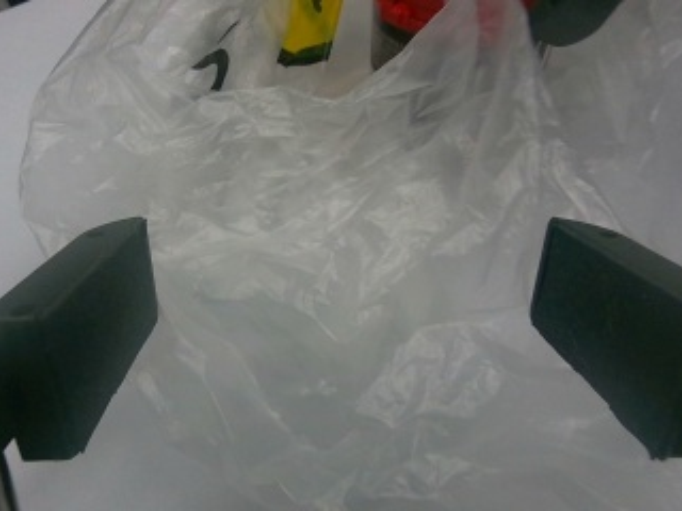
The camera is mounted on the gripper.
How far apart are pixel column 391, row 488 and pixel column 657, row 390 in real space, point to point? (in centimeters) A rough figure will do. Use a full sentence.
As the crow flies, pixel column 391, row 488 to pixel column 657, row 390 is 6 cm.
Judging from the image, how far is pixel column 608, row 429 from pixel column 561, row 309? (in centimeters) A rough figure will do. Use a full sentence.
A string stretched from pixel column 608, row 429 to pixel column 561, row 309 would measure 5 cm.
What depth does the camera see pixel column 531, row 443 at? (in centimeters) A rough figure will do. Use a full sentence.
From the lens, pixel column 531, row 443 is about 12 cm away.
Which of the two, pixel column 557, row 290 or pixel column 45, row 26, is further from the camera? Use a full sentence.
Of pixel column 557, row 290 and pixel column 45, row 26, the more remote from the camera is pixel column 45, row 26.
